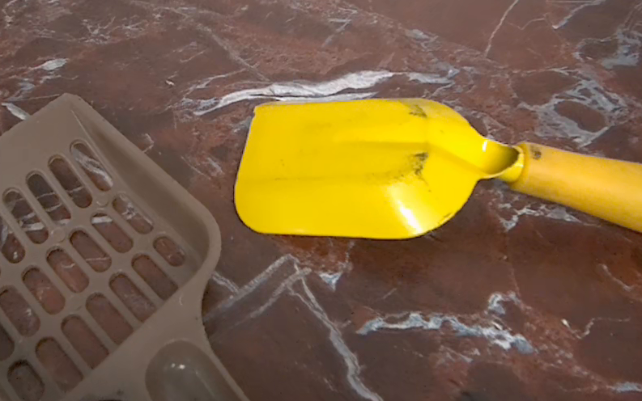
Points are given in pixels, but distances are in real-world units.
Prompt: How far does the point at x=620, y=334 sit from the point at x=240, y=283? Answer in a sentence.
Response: From the point at x=240, y=283 to the point at x=620, y=334 it is 5.0 inches.

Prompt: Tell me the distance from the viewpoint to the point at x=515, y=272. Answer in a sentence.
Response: The distance from the camera to the point at x=515, y=272 is 8.9 inches.

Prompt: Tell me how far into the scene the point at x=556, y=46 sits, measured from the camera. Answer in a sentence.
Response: The image puts the point at x=556, y=46 at a depth of 12.2 inches.

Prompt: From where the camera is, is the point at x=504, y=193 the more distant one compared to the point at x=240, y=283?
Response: yes

